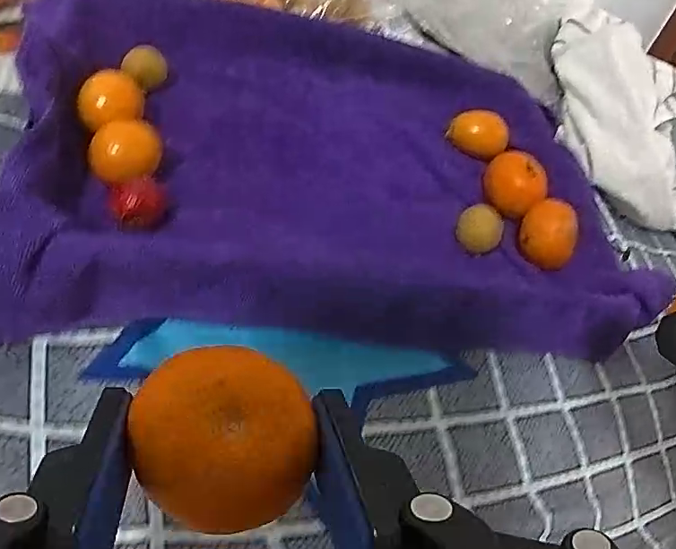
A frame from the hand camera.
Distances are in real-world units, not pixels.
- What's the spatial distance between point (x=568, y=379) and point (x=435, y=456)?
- approximately 4 inches
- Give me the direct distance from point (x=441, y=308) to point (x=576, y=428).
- approximately 4 inches
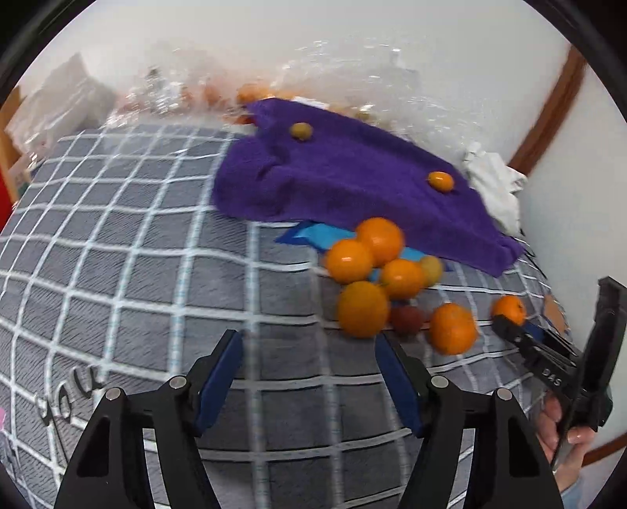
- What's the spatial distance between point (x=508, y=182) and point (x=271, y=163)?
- approximately 18 inches
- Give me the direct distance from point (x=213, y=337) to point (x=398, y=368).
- approximately 4 inches
